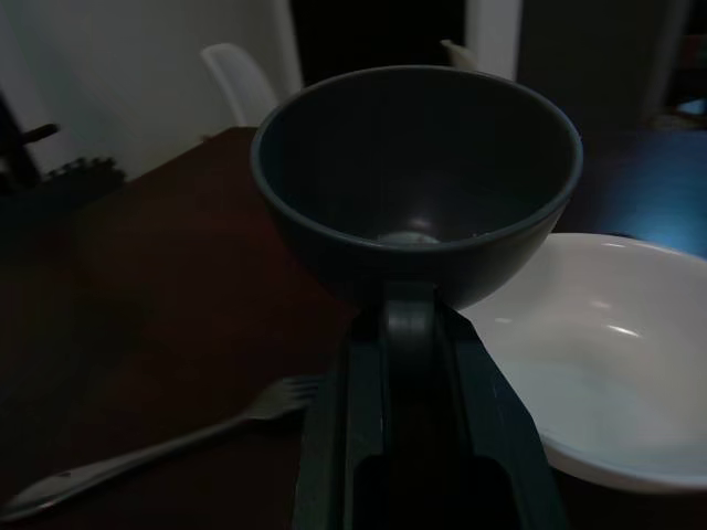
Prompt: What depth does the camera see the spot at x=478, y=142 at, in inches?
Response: about 6.1 in

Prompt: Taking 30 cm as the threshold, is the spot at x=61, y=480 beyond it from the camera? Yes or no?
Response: no

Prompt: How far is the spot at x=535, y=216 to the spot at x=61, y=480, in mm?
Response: about 223 mm

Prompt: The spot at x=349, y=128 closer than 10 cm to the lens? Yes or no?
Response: no

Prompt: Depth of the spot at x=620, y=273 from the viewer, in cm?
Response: about 22.4 cm

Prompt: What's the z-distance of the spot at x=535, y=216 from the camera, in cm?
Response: about 9.8 cm

